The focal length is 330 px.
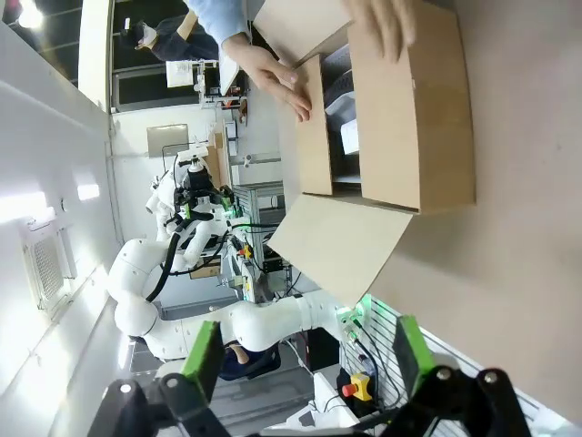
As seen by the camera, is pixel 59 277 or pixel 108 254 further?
pixel 108 254

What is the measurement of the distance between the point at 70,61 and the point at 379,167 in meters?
6.353

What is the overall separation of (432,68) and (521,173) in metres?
0.149

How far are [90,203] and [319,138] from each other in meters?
4.579

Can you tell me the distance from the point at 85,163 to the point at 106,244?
1.335m

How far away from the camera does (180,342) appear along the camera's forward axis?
0.800 metres

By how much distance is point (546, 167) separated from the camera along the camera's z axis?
0.844 feet

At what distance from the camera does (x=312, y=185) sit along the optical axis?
591mm

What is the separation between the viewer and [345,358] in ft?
3.705

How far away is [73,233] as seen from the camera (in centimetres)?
328.8

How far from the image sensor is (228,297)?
6001 mm

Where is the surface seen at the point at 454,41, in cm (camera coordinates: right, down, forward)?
(19.4, -22.2, 31.4)

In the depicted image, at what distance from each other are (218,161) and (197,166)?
155.9 cm

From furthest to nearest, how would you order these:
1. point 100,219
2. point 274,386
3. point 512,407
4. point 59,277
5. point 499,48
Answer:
point 100,219 > point 274,386 > point 59,277 > point 499,48 > point 512,407

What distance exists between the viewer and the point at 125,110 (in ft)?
17.012

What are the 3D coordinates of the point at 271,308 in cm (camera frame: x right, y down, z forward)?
(-5.6, 22.1, 88.0)

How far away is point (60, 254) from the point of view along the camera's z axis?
9.304 feet

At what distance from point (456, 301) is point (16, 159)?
10.356ft

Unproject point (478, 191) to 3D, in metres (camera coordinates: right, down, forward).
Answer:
(0.227, -0.044, 0.353)

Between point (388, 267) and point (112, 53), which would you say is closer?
point (388, 267)

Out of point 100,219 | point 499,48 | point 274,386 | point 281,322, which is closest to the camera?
point 499,48

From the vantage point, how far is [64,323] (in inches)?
101.95

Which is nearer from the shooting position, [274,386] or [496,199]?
[496,199]
